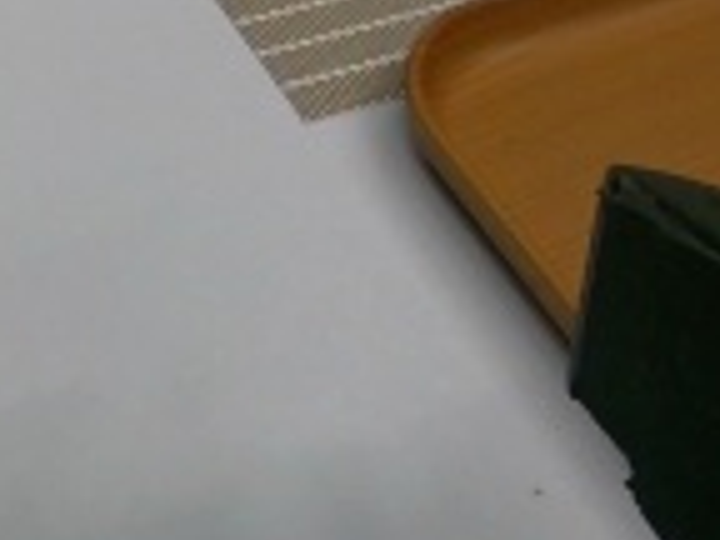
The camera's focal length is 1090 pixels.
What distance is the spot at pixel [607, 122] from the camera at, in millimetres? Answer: 240 millimetres, roughly.
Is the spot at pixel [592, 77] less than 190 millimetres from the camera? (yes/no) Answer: no
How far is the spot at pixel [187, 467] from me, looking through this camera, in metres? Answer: Somewhere near 0.180 metres.
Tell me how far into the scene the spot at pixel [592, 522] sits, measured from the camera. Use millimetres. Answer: About 184 millimetres.
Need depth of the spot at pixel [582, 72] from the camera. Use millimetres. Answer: It's about 249 millimetres away.
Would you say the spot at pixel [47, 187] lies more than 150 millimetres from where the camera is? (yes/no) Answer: yes
